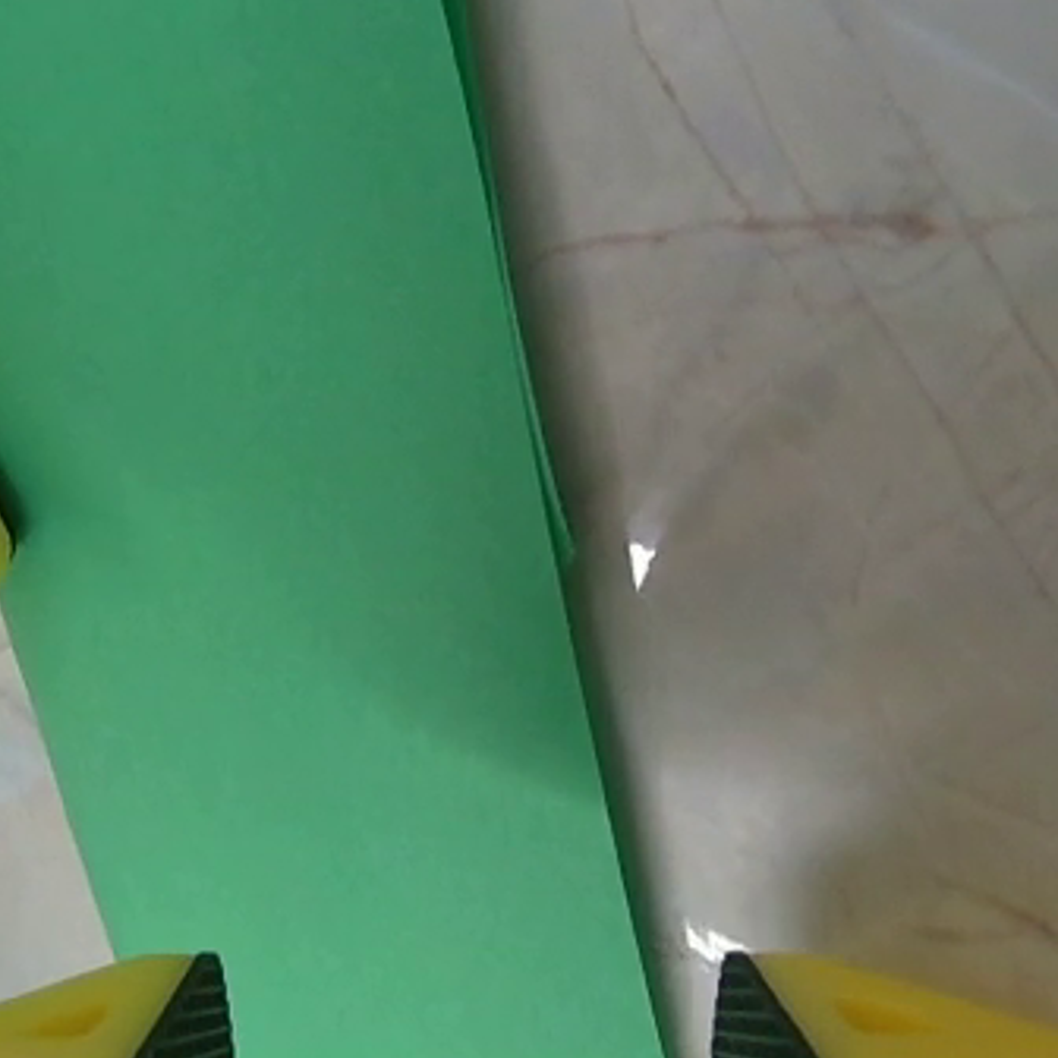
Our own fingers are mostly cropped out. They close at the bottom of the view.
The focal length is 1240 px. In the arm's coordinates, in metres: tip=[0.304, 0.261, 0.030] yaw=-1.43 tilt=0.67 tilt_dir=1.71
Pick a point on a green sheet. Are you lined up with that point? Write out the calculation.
Green sheet: at (111, 70)
Spot straight below the gripper: (602, 886)
Offset right in the picture ≈ -0.052 m
Offset up in the picture ≈ 0.063 m
Picture right, in the arm's axes = (cos(yaw), sin(yaw)) = (cos(-1.43), sin(-1.43)) = (0.140, -0.990)
Picture up, in the arm's axes = (-sin(yaw), cos(yaw)) = (0.990, 0.140)
Move = offset right · picture right + offset up · picture up = -0.052 · (0.140, -0.990) + 0.063 · (0.990, 0.140) = (0.055, 0.060) m
Goal = tip + move = (0.304, 0.261) + (0.055, 0.060) = (0.359, 0.321) m
Distance to move = √(0.055² + 0.060²) = 0.081 m
Lined up (within 0.02 m)? 0.081 ≥ 0.02, so no
